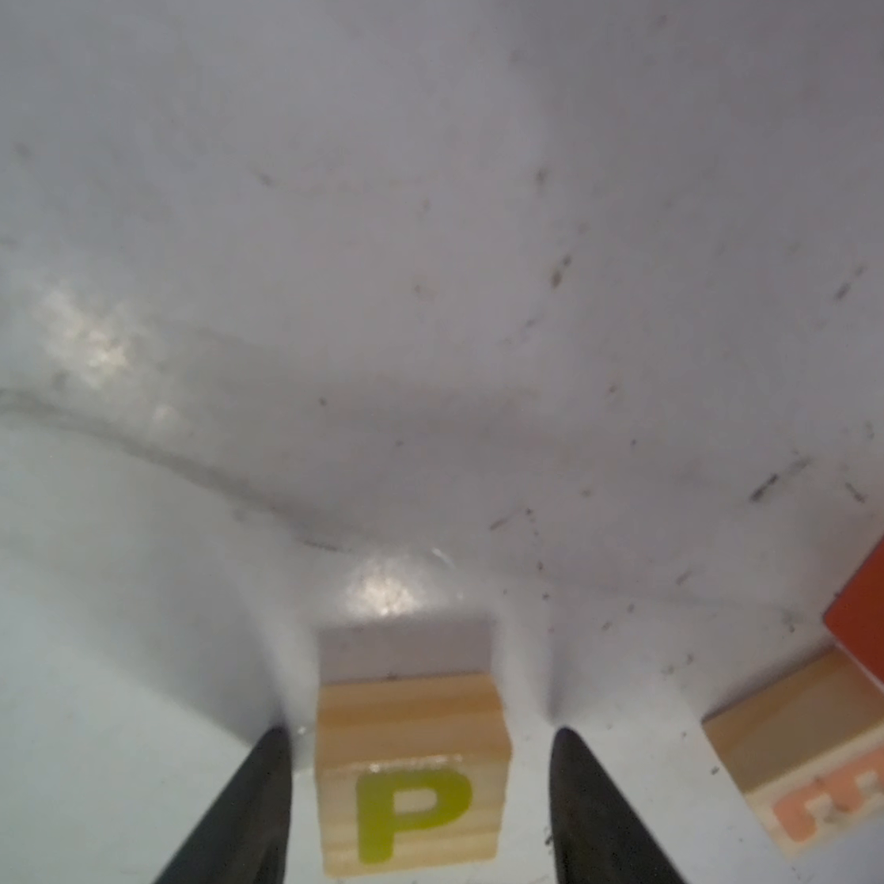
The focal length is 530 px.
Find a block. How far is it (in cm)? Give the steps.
Location: (411, 749)
Endpoints: (316, 782), (507, 767)
Span in pixels = sqrt((507 - 316)**2 + (782 - 767)**2) = 192 px
Physical span ~ 2.9 cm
Distance = focal length * physical span / span in pixels = 530 * 2.9 / 192 = 8.0 cm
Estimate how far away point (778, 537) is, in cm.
8.7
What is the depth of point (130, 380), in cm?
6.4
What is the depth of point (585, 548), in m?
0.084
